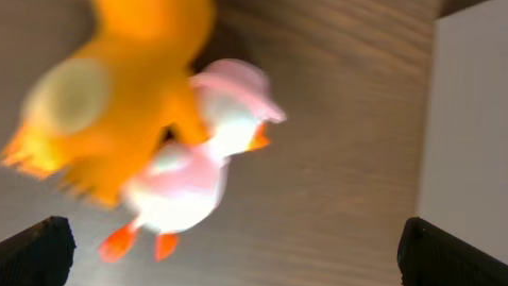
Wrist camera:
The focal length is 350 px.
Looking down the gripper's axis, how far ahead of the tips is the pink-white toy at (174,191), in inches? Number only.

2.9

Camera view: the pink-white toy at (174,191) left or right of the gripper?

left

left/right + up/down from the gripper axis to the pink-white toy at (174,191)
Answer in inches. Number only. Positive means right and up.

(-1.1, -1.7)

